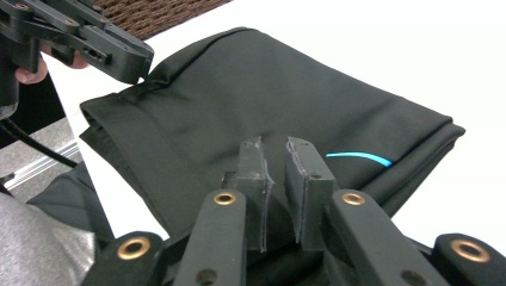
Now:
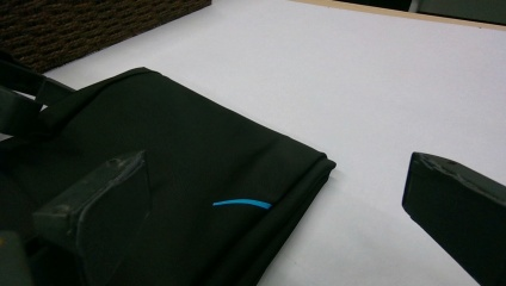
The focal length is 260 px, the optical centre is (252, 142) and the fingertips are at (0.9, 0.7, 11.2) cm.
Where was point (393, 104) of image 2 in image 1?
out of view
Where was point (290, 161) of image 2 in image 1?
[410, 122]
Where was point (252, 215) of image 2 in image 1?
[371, 169]
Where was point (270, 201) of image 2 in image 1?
[389, 159]
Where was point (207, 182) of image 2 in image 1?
[317, 135]
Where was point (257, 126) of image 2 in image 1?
[367, 86]
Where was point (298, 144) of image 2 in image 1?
[419, 107]
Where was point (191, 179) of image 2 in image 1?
[300, 131]
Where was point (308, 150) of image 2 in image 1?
[431, 113]
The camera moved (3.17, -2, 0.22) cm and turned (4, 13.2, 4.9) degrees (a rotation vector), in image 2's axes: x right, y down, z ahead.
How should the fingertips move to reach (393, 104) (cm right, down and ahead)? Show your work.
Match in image 1: out of view, so can't triangulate
Depth ≈ 23.2 cm
Right of the camera = (x - centre x) · depth / focal length = (393 - 252) · 23.2 / 260 = 12.6 cm
Down from the camera = (y - centre y) · depth / focal length = (104 - 142) · 23.2 / 260 = -3.4 cm
Offset = (right, down, depth) - fingertips = (12.6, -3.4, 23.2) - (0.9, 0.7, 11.2) = (11.7, -4.1, 12.0) cm
Would the fingertips close on that exact spot? no
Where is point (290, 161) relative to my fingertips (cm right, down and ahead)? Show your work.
Match in image 1: (410, 122)
Lens distortion: small
With the camera's turn undone = (410, 122) rotated by (-4, -13.2, -4.9) degrees = (335, 132)
Parallax in x = 335 - 290 = 45 px
Pixels from centre = 335 - 252 = 83 px
Depth = (focal length · move right - pixels from centre · move ahead) / parallax = (260 · 3.17 - 83 · 0.22) / 45 = (824.2 - 18.26) / 45 = 805.94 / 45 = 17.9 cm
Right of the camera = (x - centre x) · depth / focal length = (290 - 252) · 17.9 / 260 = 2.6 cm
Down from the camera = (y - centre y) · depth / focal length = (161 - 142) · 17.9 / 260 = 1.3 cm
Offset = (right, down, depth) - fingertips = (2.6, 1.3, 17.9) - (0.9, 0.7, 11.2) = (1.7, 0.6, 6.7) cm
Would the fingertips close on that exact spot? no
